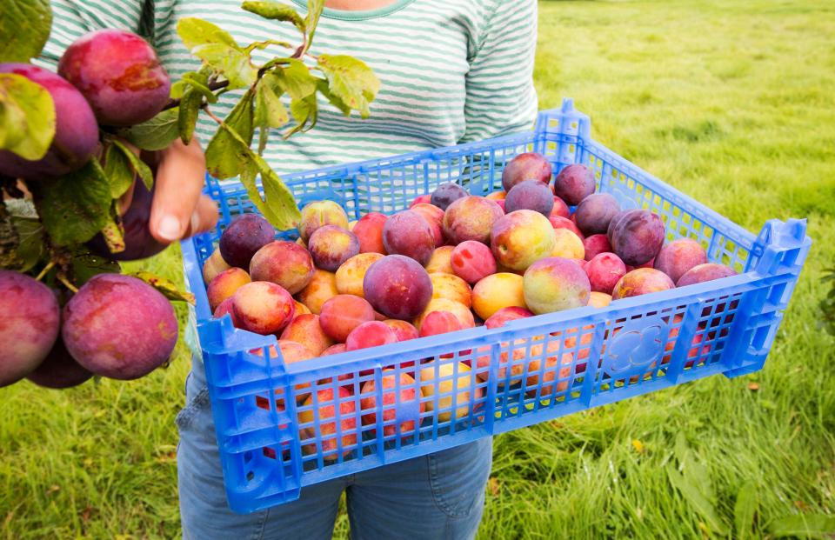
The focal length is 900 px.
The depth of the blue jeans is 87.9 cm.
The z-distance from the camera to the blue plastic crate @ x=526, y=348 is 67.7 cm.
The surface at x=87, y=210 has a depth from the camera of 48.3 cm.
Of the surface at x=94, y=298 and the surface at x=479, y=8, the one farther from the camera is the surface at x=479, y=8.
The 3D distance between the blue plastic crate @ x=526, y=348 and the blue jeans @ x=315, y=512 comes to 32.6 cm.
The z-distance from the camera to the surface at x=104, y=56 is 48.5 cm.
The surface at x=104, y=56 and the surface at x=94, y=298 are 13.5 cm apart.
The surface at x=479, y=8 lies at a distance from the surface at x=87, y=210 of about 61.0 cm.
